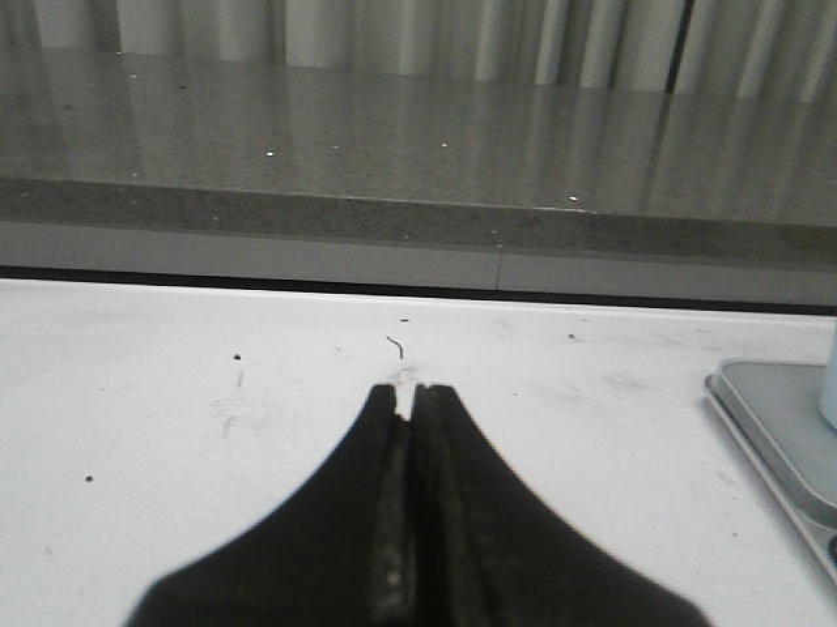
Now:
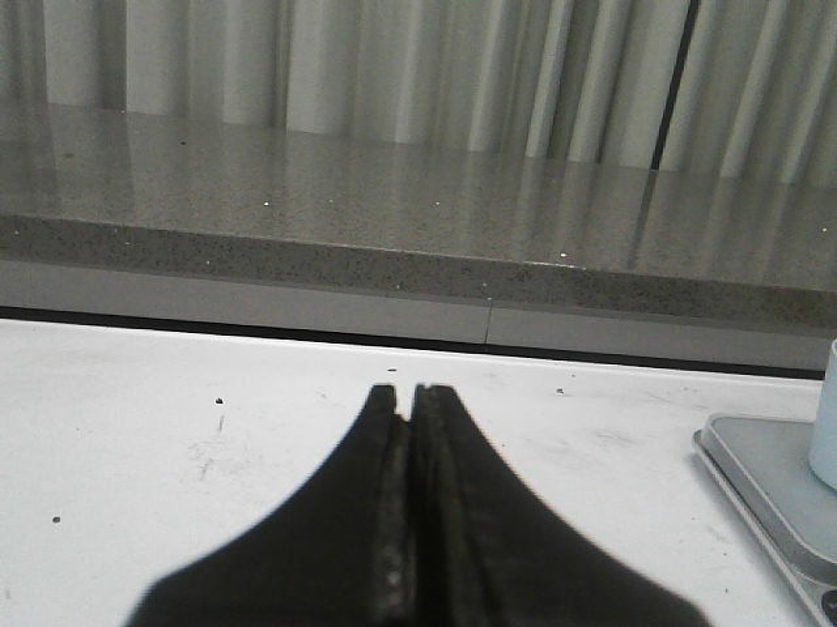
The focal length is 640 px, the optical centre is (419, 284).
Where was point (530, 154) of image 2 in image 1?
[539, 82]
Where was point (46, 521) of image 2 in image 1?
[79, 480]
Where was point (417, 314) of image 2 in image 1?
[428, 263]
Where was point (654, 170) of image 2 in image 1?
[669, 94]
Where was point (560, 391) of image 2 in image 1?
[571, 336]
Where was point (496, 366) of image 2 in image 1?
[507, 312]
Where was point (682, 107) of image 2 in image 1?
[699, 26]
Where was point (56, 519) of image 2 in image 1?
[89, 478]
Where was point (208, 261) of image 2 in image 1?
[216, 217]
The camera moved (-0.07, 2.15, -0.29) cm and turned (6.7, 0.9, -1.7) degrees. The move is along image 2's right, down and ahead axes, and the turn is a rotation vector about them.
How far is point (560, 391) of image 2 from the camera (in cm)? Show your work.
Match in image 1: (571, 336)
Lens distortion: small
Without the rotation = (571, 336) rotated by (-6.7, -0.9, 1.7) degrees = (560, 417)
Parallax in y = 417 - 391 = 26 px
Pixels from centre = 417 - 284 = 133 px
Depth = (focal length * move down - pixels from centre * move ahead) / parallax = (640 * 2.15 - 133 * (-0.29)) / 26 = (1376 - (-38.57)) / 26 = 1414.57 / 26 = 54.4 cm
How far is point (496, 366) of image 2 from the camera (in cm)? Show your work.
Match in image 1: (507, 312)
Lens distortion: small
Without the rotation = (507, 312) rotated by (-6.7, -0.9, 1.7) degrees = (496, 390)
Parallax in y = 390 - 366 = 24 px
Pixels from centre = 390 - 284 = 106 px
Depth = (focal length * move down - pixels from centre * move ahead) / parallax = (640 * 2.15 - 106 * (-0.29)) / 24 = (1376 - (-30.74)) / 24 = 1406.74 / 24 = 58.6 cm
